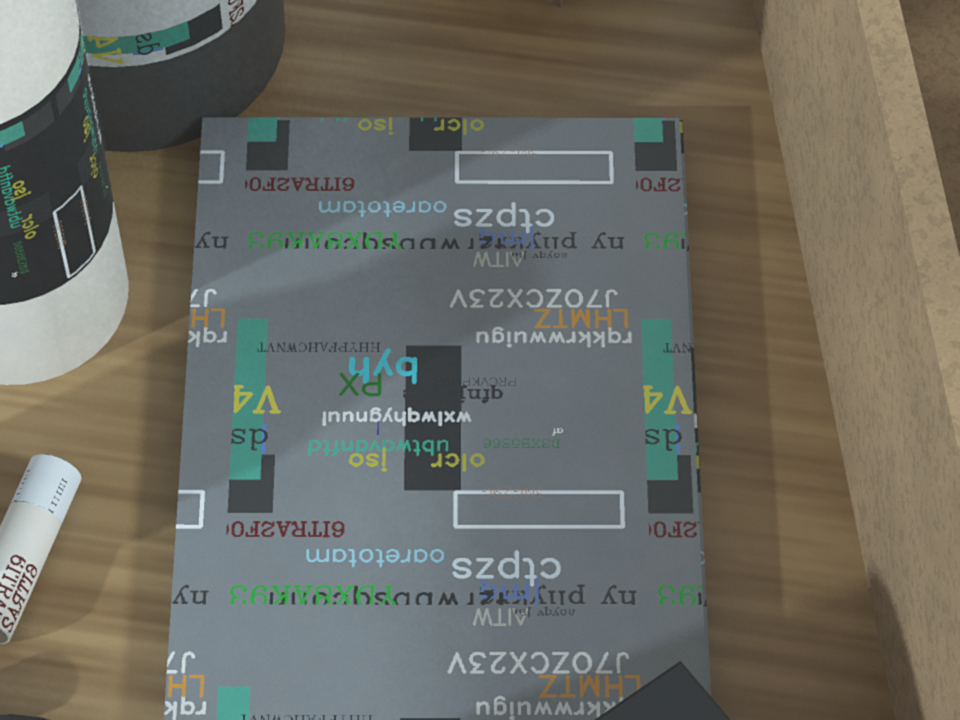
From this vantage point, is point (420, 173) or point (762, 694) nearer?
point (762, 694)

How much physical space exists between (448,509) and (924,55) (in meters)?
0.21

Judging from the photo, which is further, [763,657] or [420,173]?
[420,173]

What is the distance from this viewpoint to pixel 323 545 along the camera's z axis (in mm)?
717

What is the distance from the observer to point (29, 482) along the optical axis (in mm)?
723

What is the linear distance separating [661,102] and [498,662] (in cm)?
19.2

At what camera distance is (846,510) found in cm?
73.5

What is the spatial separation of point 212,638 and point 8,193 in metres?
0.12

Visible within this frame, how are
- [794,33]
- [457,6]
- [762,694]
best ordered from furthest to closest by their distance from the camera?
[457,6], [794,33], [762,694]

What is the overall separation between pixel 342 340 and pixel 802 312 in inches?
5.06

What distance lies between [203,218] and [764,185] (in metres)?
0.16

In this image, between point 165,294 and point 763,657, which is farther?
point 165,294

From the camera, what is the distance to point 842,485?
739 millimetres

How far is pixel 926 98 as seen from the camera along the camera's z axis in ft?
2.63

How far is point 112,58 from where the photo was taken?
29.86 inches

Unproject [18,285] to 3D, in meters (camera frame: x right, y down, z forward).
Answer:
(-0.119, -0.019, 0.714)

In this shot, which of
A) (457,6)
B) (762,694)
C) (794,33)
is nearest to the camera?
(762,694)

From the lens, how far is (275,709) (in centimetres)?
69.2

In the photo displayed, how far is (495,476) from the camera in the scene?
0.73 m

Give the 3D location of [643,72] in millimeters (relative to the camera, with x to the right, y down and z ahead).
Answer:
(48, -85, 812)

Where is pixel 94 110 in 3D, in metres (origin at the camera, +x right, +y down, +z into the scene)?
(-0.098, -0.063, 0.700)

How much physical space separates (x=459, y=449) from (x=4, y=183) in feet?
0.46

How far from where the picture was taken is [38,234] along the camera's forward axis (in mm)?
700
